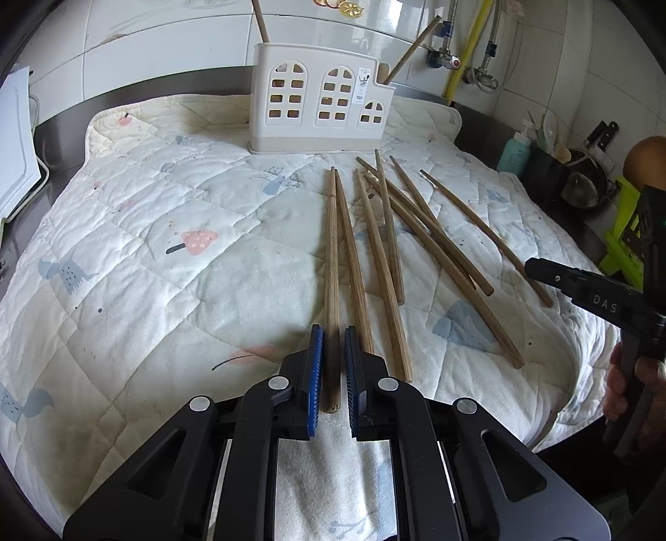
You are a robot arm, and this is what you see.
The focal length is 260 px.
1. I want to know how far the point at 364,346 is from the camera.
12 cm
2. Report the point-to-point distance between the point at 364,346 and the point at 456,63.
55 cm
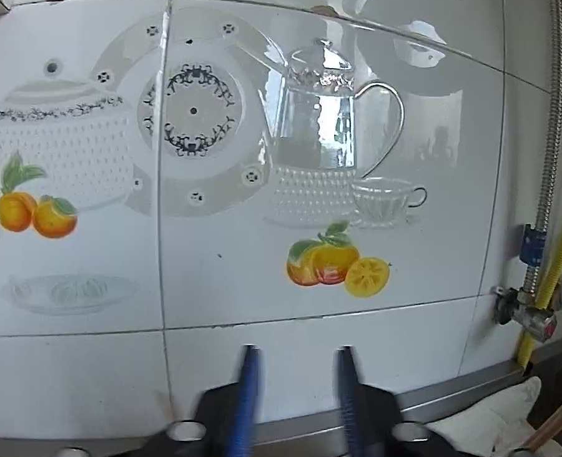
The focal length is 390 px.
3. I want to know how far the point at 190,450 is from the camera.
7 cm
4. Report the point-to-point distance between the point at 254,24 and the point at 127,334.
25 cm
